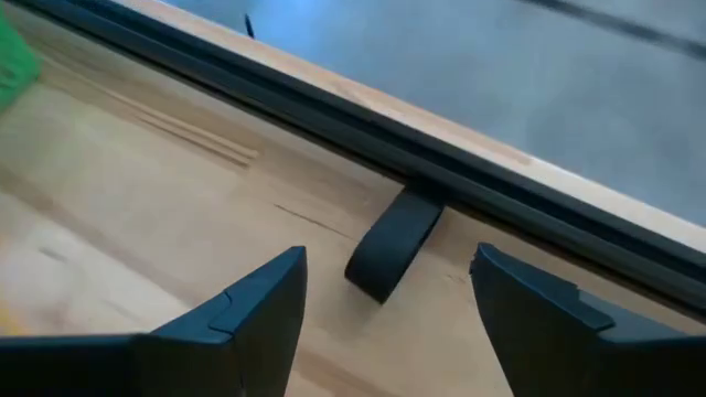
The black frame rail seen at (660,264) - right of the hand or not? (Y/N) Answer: Y
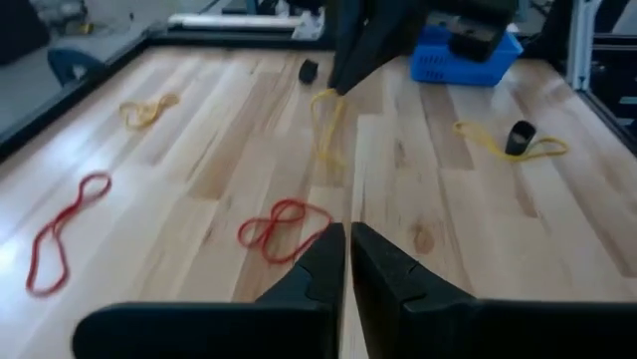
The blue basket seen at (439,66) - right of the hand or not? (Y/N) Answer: Y
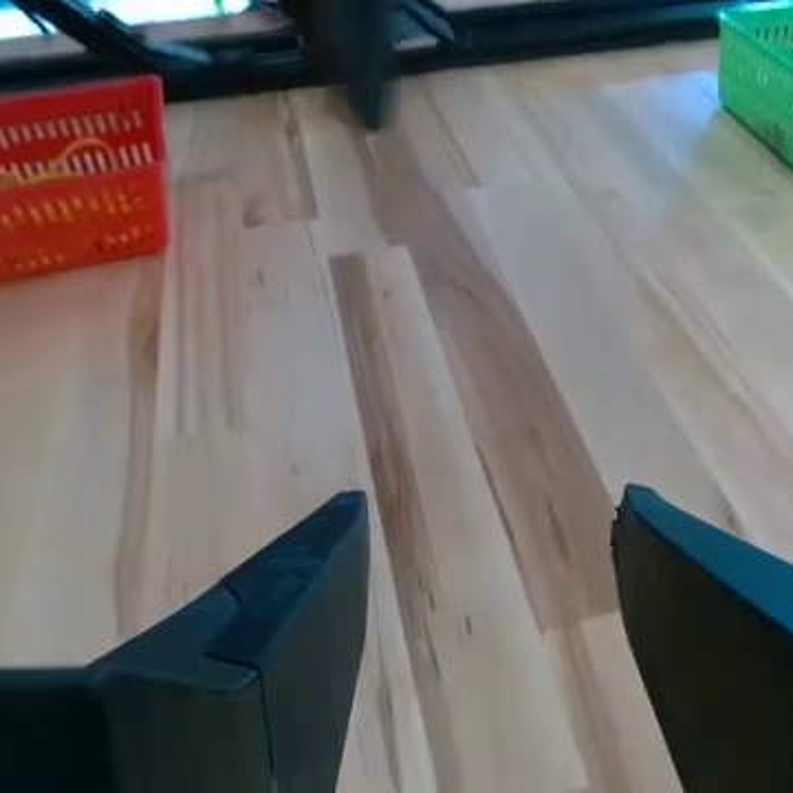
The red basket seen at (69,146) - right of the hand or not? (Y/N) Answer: N
